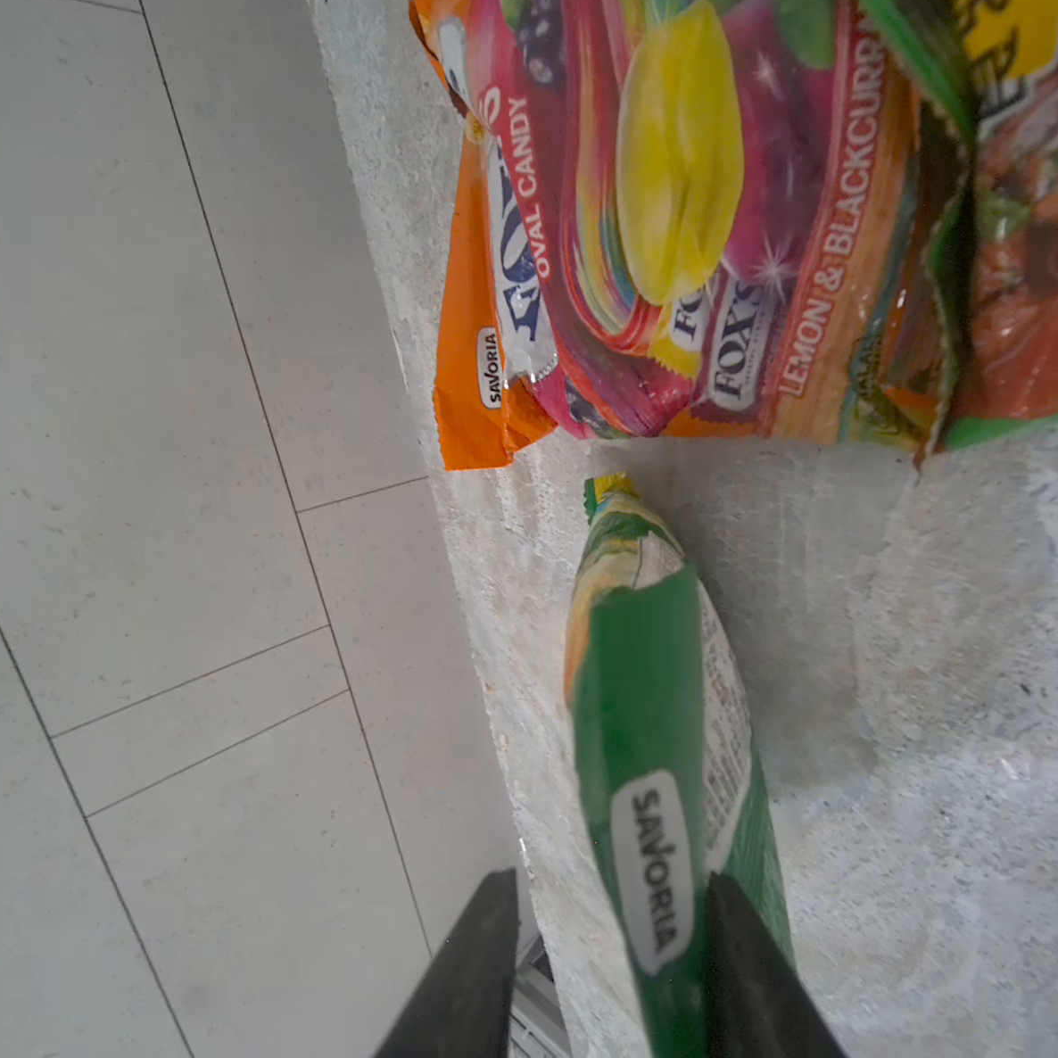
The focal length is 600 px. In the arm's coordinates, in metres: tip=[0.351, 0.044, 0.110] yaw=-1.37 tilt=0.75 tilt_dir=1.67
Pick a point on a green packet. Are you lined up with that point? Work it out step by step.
Green packet: at (669, 770)
Going straight down, the gripper lands at: (848, 640)
Offset right in the image ~ 0.011 m, ignoring height (the point only appears left of the landing spot because of the viewpoint)
Offset up in the image ~ 0.029 m, ignoring height (the point only appears below the landing spot because of the viewpoint)
Image right, in the arm's axes = (cos(yaw), sin(yaw)) = (cos(-1.37), sin(-1.37)) = (0.199, -0.980)
Image up, in the arm's axes = (-sin(yaw), cos(yaw)) = (0.980, 0.199)
Move = offset right * image right + offset up * image up = 0.011 * (0.199, -0.980) + 0.029 * (0.980, 0.199) = (0.031, -0.005) m
Goal = tip + move = (0.351, 0.044) + (0.031, -0.005) = (0.382, 0.039) m
Distance to move = sqrt(0.031**2 + (-0.005)**2) = 0.031 m
Lined up (within 0.02 m)? 0.031 >= 0.02, so no
